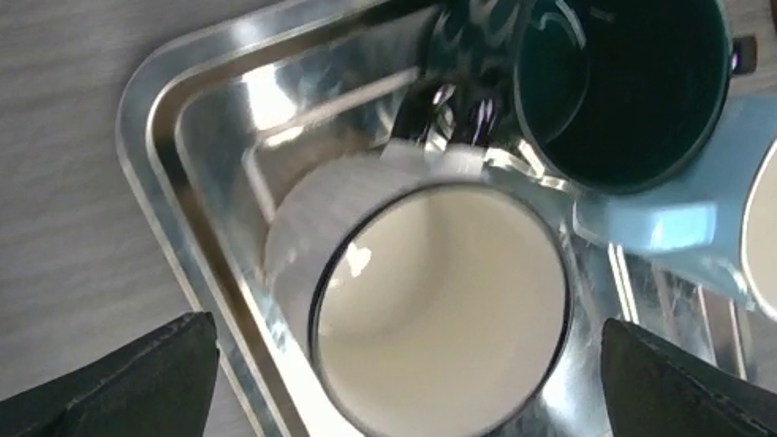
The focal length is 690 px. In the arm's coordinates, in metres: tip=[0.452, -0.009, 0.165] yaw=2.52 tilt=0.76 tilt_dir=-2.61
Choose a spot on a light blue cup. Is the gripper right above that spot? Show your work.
Light blue cup: at (774, 224)
Going straight down, the gripper lands at: (345, 276)
Offset right in the image ≈ 0.180 m
Offset up in the image ≈ 0.002 m
Image right, in the arm's axes = (cos(yaw), sin(yaw)) = (cos(2.52), sin(2.52)) = (-0.813, 0.582)
Image up, in the arm's axes = (-sin(yaw), cos(yaw)) = (-0.582, -0.813)
Move = offset right × image right + offset up × image up = 0.180 × (-0.813, 0.582) + 0.002 × (-0.582, -0.813) = (-0.148, 0.103) m
Target = tip + move = (0.452, -0.009) + (-0.148, 0.103) = (0.304, 0.094) m
Distance to move = √((-0.148)² + 0.103²) = 0.180 m
Lined up (within 0.02 m)? 0.180 ≥ 0.02, so no
